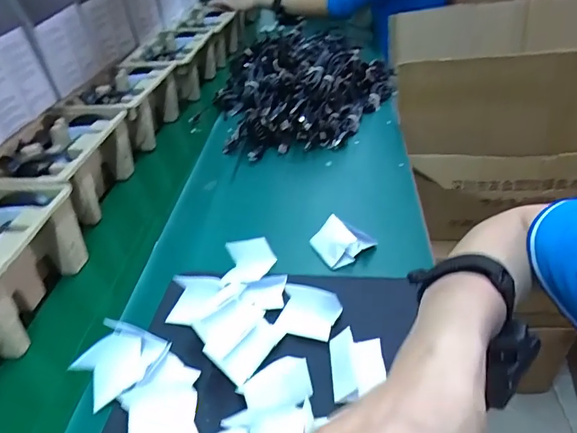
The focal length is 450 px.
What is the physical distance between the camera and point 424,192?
2.771 feet

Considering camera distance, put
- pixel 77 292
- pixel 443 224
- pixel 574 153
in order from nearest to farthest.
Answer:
pixel 77 292 < pixel 574 153 < pixel 443 224

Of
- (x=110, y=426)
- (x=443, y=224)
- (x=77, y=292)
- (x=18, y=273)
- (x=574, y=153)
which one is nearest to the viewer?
(x=110, y=426)

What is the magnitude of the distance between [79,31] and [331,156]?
52.1 cm

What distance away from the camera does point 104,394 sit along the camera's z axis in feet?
1.31

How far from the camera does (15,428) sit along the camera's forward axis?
45.8 centimetres

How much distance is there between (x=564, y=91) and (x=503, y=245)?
1.667 ft

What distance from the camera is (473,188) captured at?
32.68 inches

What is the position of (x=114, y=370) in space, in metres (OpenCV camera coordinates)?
(-0.161, 0.143, 0.406)

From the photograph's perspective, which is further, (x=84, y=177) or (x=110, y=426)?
(x=84, y=177)

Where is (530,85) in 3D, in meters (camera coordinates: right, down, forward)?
(0.378, -0.204, 0.708)

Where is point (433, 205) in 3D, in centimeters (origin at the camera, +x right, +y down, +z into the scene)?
(27.3, -2.0, 85.0)

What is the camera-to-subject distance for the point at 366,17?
4.006 ft

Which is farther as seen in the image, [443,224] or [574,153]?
[443,224]

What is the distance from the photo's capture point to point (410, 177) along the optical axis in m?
0.69

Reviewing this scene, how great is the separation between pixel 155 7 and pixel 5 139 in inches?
22.63

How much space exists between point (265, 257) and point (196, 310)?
0.10 meters

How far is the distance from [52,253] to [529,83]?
730 millimetres

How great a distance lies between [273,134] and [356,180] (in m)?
0.16

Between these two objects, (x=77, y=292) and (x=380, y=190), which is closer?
(x=77, y=292)

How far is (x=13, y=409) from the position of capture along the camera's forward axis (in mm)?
460

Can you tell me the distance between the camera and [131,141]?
74.8 centimetres

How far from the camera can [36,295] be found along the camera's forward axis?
0.52m
